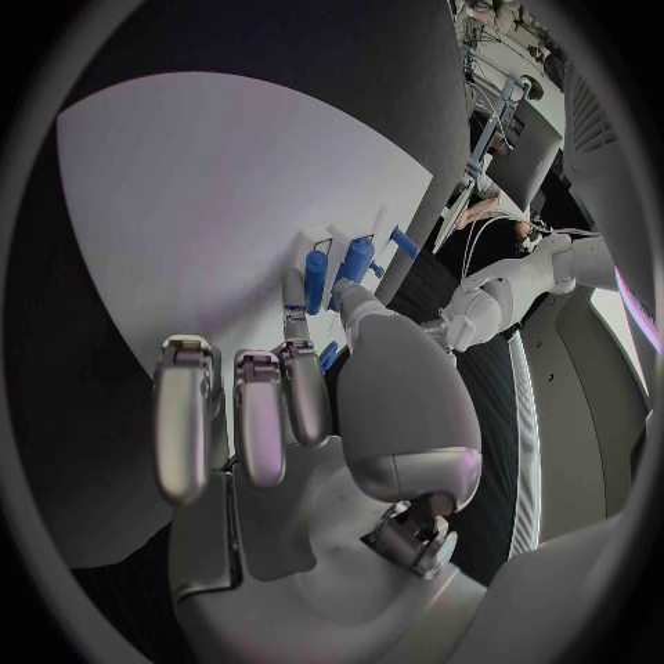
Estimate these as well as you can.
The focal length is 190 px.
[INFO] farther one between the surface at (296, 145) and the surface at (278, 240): The surface at (278, 240)
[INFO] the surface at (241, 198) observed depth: 72 mm
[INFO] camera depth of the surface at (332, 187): 112 mm
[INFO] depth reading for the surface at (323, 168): 96 mm
